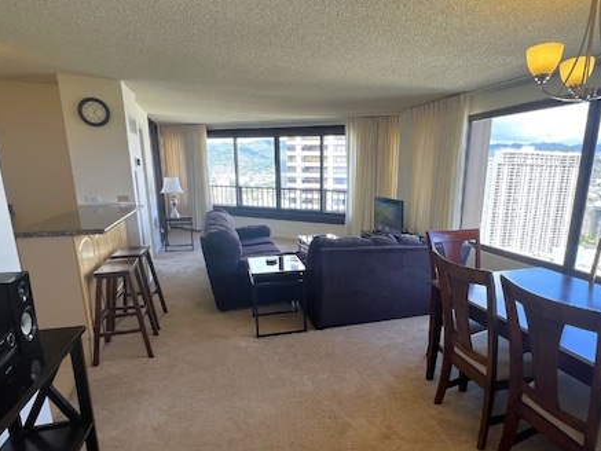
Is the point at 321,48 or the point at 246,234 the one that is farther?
the point at 246,234

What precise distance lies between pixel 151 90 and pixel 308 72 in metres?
2.08

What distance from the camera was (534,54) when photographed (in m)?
1.66

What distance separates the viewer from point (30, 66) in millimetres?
3813

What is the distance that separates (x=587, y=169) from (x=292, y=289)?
116 inches

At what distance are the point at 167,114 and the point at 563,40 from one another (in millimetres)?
6012

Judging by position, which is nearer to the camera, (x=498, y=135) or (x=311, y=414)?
(x=311, y=414)

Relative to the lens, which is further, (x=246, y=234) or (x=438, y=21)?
(x=246, y=234)

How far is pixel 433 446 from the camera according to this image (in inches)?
68.8

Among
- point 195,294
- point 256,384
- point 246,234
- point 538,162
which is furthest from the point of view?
point 246,234

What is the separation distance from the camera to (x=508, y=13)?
2.00m

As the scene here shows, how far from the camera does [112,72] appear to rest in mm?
3832

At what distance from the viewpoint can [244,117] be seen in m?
6.88

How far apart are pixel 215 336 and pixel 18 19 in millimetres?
2482

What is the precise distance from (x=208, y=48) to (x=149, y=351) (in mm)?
2307

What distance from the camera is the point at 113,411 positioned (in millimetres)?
2211

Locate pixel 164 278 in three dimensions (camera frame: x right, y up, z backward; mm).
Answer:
(-1738, -718, -4956)

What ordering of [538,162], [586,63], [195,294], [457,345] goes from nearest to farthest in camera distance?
[586,63]
[457,345]
[538,162]
[195,294]

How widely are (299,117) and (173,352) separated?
488cm

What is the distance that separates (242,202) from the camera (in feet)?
27.2

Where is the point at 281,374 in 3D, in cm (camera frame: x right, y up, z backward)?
(-13, -106, -251)

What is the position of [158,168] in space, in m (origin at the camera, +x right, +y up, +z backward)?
(-2.70, 1.07, -7.61)

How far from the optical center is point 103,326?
3117mm
